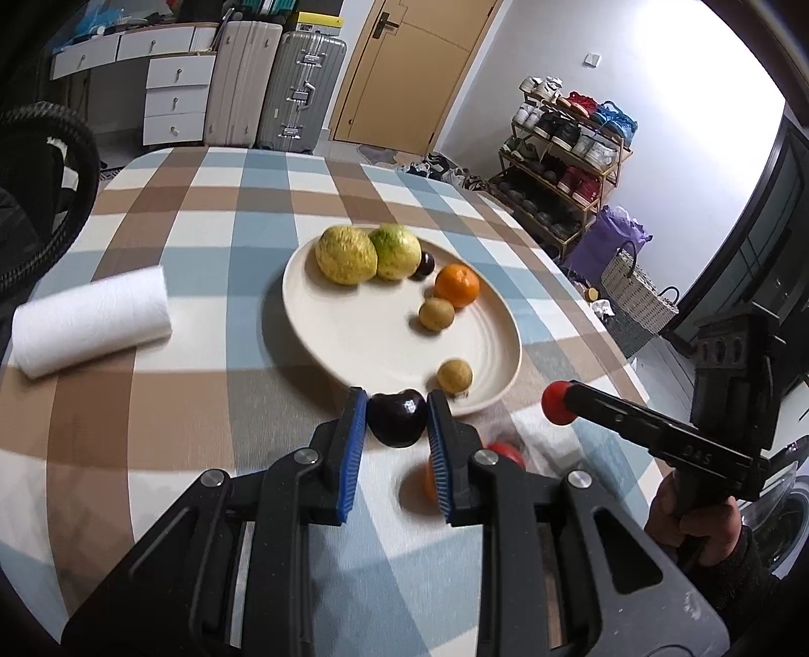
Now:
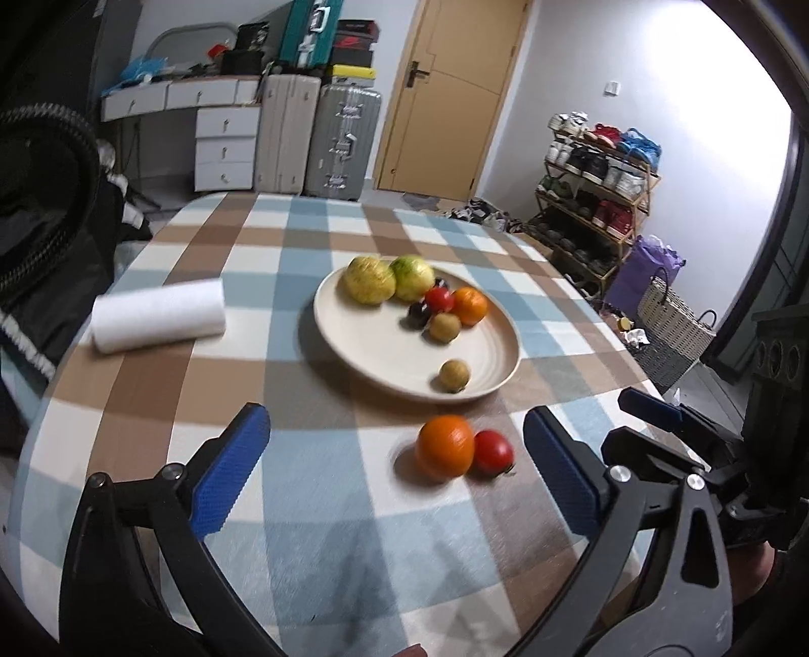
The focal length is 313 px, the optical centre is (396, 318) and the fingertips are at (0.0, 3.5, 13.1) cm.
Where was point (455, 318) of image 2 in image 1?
[449, 304]
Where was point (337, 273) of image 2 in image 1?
[306, 247]
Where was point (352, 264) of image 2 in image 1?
[326, 236]
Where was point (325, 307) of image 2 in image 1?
[295, 292]
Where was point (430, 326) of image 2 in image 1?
[420, 314]
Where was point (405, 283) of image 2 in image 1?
[390, 259]
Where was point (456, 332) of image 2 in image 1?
[450, 320]
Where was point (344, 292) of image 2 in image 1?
[315, 271]
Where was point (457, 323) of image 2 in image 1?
[451, 310]
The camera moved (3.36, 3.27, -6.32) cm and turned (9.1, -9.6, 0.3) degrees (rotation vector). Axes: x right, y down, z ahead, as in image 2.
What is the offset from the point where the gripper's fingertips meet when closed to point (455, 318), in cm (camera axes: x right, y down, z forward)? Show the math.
In image 1: (449, 304)
Lens distortion: small
With the camera's turn undone = (449, 304) rotated by (-9.1, 9.6, -0.3) degrees = (506, 354)
Shift in x = 506 - 455 = 51 px
Pixels from centre = 506 - 396 = 110 px
Depth = (focal length * move right - pixels from centre * move ahead) / shift = (313 * 3.36 - 110 * (-6.32)) / 51 = (1051.68 - (-695.2)) / 51 = 1746.88 / 51 = 34.3 cm
Right of the camera = (x - centre x) * depth / focal length = (455 - 396) * 34.3 / 313 = 6.5 cm
Down from the camera = (y - centre y) * depth / focal length = (318 - 318) * 34.3 / 313 = 0.0 cm
From the fingertips = (right, down, depth) - fingertips = (6.5, 0.0, 34.3) - (0.0, 3.5, 13.1) = (6.5, -3.5, 21.2) cm
Between the fingers? no
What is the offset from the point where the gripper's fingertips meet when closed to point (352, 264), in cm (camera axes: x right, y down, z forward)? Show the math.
In image 1: (326, 236)
Lens distortion: too large to triangulate
Depth by eye ~ 35.9 cm
Right of the camera = (x - centre x) * depth / focal length = (352 - 396) * 35.9 / 313 = -5.0 cm
Down from the camera = (y - centre y) * depth / focal length = (264 - 318) * 35.9 / 313 = -6.2 cm
From the fingertips = (right, down, depth) - fingertips = (-5.0, -6.2, 35.9) - (0.0, 3.5, 13.1) = (-5.0, -9.7, 22.8) cm
Between the fingers? no
